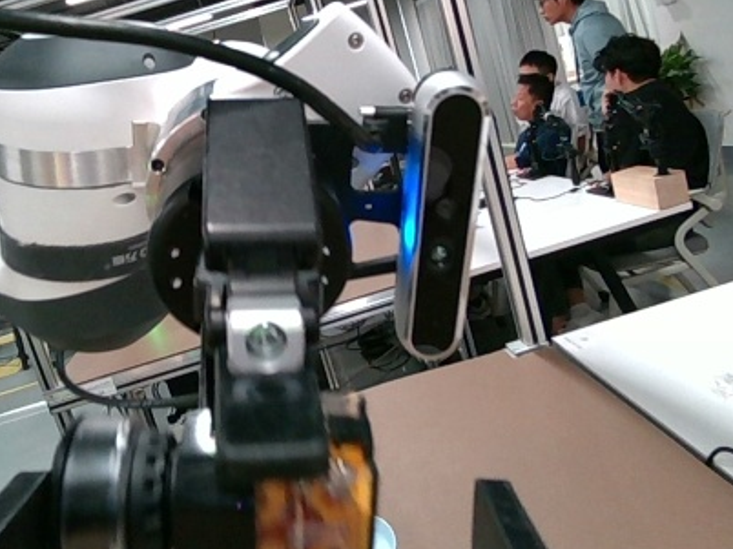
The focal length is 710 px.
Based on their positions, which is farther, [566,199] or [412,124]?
[566,199]

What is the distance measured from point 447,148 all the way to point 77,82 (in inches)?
6.16

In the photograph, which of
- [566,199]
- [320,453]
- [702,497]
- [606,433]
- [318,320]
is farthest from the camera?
[566,199]

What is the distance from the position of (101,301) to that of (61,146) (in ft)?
0.26

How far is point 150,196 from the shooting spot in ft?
0.87

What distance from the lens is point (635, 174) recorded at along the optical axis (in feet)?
7.07

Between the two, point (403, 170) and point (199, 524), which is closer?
point (199, 524)

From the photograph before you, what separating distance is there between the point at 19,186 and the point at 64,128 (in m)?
0.04

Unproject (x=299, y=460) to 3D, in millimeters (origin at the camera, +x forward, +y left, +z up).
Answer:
(140, 13, -36)

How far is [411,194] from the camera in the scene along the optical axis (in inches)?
8.98

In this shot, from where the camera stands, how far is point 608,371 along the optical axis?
118.3 cm

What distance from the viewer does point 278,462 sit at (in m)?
0.14

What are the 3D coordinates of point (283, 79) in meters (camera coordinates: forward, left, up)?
(0.215, 0.026, 0.061)

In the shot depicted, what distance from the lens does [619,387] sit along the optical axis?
3.681ft

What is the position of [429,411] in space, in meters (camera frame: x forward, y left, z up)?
(1.214, -0.104, -0.229)

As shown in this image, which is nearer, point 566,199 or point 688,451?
point 688,451

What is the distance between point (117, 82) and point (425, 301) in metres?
0.15

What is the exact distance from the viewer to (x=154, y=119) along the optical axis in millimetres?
280

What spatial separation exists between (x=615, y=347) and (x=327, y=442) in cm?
120.0

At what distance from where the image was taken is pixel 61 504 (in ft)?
0.48

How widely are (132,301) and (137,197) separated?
2.39 inches

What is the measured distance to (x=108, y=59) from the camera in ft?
0.91

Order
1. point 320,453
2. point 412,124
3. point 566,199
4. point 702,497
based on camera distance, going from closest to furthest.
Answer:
1. point 320,453
2. point 412,124
3. point 702,497
4. point 566,199
